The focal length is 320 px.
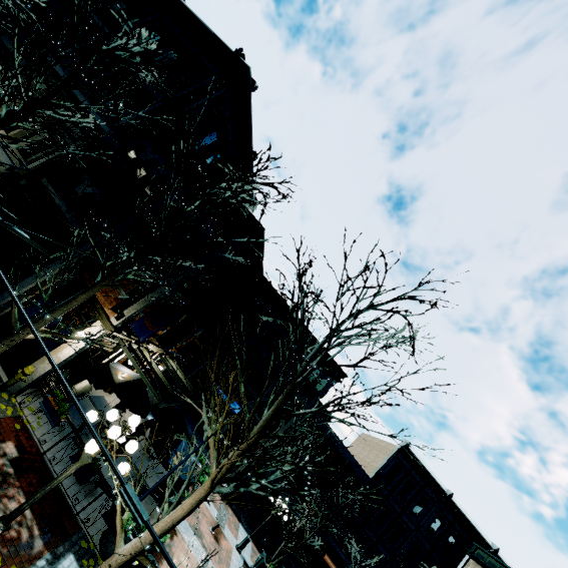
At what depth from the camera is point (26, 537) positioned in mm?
7651

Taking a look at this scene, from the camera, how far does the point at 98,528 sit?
32.4 feet

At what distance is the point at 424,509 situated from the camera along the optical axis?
91.7ft

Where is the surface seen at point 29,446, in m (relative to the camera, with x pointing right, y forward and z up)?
(-7.37, 9.57, -4.68)

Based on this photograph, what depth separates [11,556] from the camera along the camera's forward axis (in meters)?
7.07

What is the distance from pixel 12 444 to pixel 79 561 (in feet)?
11.6

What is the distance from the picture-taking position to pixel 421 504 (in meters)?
28.1

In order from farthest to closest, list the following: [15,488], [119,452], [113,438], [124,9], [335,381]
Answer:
[335,381] → [124,9] → [119,452] → [15,488] → [113,438]

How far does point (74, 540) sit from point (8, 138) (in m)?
11.0

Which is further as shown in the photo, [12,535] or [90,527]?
[90,527]

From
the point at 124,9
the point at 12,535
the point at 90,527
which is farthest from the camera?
the point at 124,9

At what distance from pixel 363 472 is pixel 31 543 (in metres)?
25.2

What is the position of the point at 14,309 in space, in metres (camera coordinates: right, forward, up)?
(-6.16, 7.43, -0.55)

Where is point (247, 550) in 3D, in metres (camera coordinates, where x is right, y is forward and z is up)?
(-2.16, 20.00, -16.02)

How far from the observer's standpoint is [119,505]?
652 centimetres

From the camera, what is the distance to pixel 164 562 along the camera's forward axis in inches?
463

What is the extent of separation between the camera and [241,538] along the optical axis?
20.4 metres

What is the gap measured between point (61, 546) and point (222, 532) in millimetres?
12626

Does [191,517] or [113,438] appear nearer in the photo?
[113,438]

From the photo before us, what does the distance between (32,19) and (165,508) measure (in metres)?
21.9

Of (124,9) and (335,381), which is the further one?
(335,381)

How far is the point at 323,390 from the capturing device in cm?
2691

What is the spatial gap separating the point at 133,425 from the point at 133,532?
483cm
